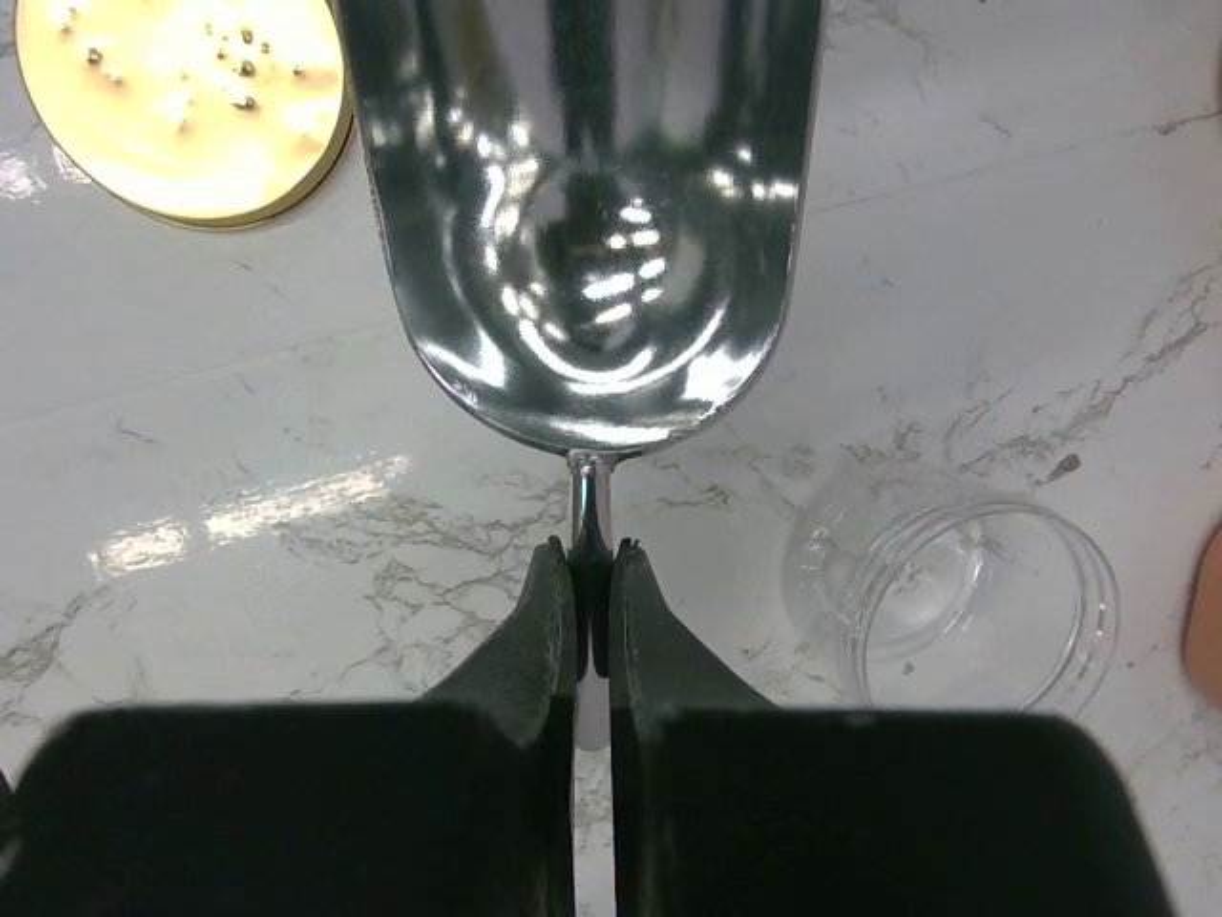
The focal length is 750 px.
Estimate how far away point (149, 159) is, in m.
0.20
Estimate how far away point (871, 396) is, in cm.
26.0
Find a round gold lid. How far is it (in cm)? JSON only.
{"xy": [205, 109], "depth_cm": 20.0}
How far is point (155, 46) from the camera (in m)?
0.20
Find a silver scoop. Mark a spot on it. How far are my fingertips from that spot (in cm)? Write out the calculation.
Where the fingertips would meet: pixel (598, 565), depth ~ 14.9 cm
Silver scoop: pixel (587, 163), depth ~ 10.9 cm
Forward = object depth - fingertip depth = 10.9 - 14.9 = -4.0 cm
Right of the fingertips ~ -0.1 cm
Down from the fingertips ~ -6.4 cm
Distance = sqrt(forward**2 + right**2 + down**2) = sqrt((-4.0)**2 + (-0.1)**2 + (-6.4)**2) = 7.5 cm
